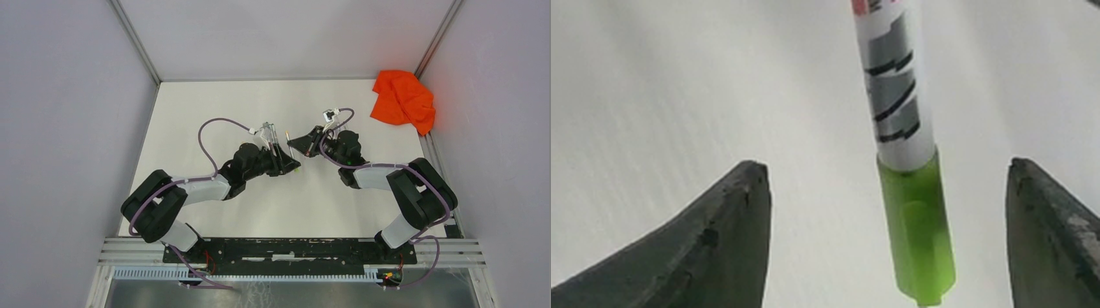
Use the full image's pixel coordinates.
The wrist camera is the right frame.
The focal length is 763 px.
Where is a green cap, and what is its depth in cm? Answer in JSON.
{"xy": [914, 228], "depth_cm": 13.7}
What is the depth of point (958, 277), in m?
0.341
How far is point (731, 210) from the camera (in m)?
0.114
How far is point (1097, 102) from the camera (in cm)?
47.3
